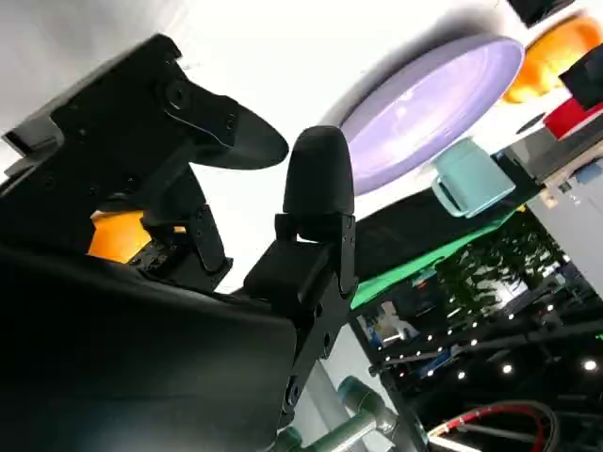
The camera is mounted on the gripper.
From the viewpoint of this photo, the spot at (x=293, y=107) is 0.24m away.
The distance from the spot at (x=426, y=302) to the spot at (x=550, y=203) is 1.41m.
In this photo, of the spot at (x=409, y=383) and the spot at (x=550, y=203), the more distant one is the spot at (x=409, y=383).
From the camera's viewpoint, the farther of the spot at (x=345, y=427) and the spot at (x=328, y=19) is the spot at (x=345, y=427).
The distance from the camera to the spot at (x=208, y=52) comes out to 0.17m.
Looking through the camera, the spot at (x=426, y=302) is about 3.41m away.
